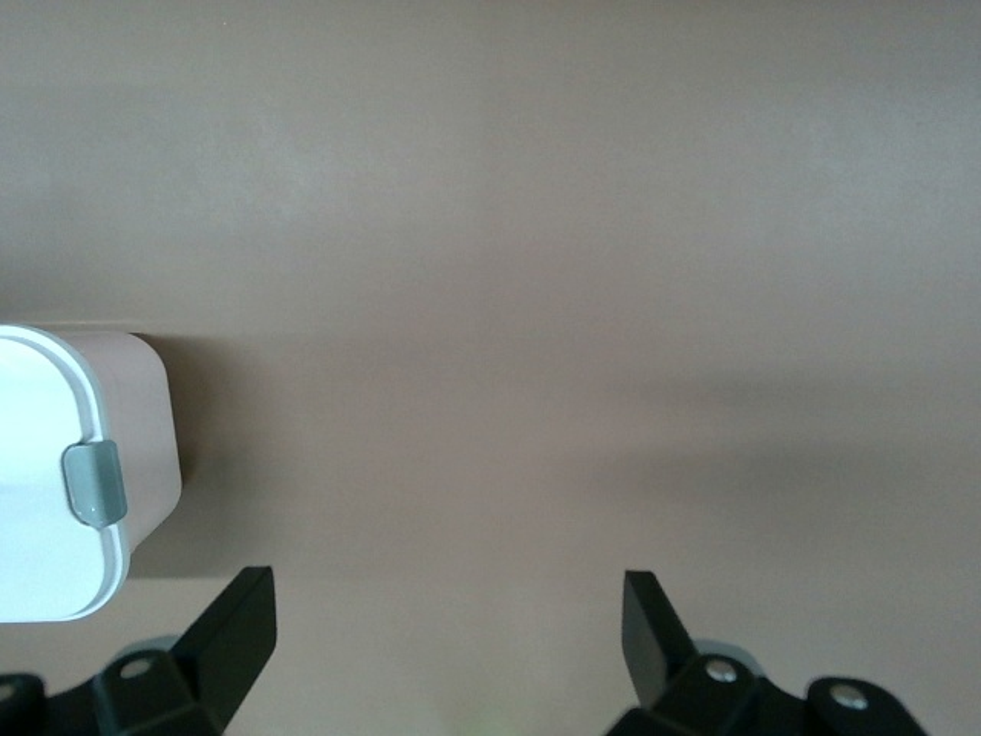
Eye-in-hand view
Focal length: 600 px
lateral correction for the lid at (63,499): left
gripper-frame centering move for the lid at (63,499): 0.312 m to the left; 0.069 m down
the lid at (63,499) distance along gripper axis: 0.276 m
